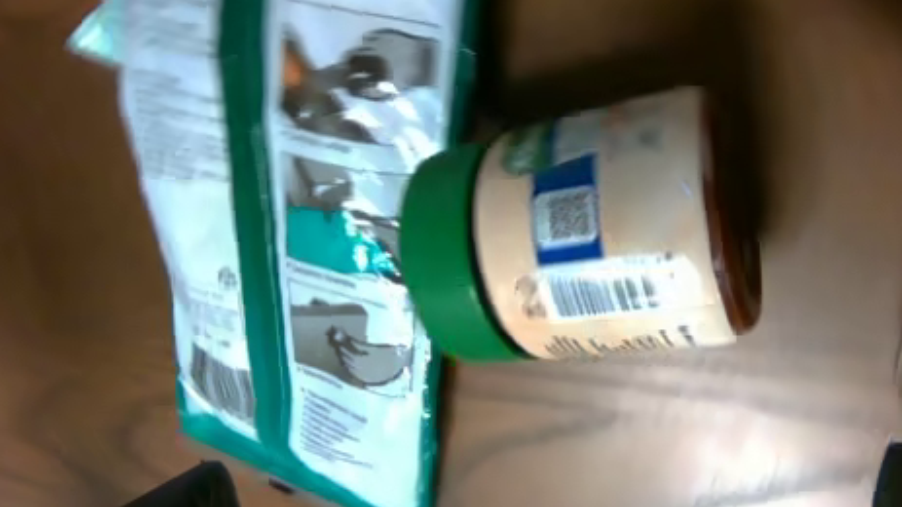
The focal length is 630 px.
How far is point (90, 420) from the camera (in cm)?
35.8
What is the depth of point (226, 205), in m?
0.227
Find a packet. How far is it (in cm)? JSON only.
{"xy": [297, 69], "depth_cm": 19.6}
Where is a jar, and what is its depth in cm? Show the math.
Location: (581, 250)
Endpoints: (547, 122), (602, 355)
Size in the image = sqrt((602 - 547)**2 + (355 - 122)**2) = 239 px
Actual size ~ 6.0 cm
Depth = focal length * actual size / size in the image = 630 * 6.0 / 239 = 15.8 cm
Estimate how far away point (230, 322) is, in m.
0.253
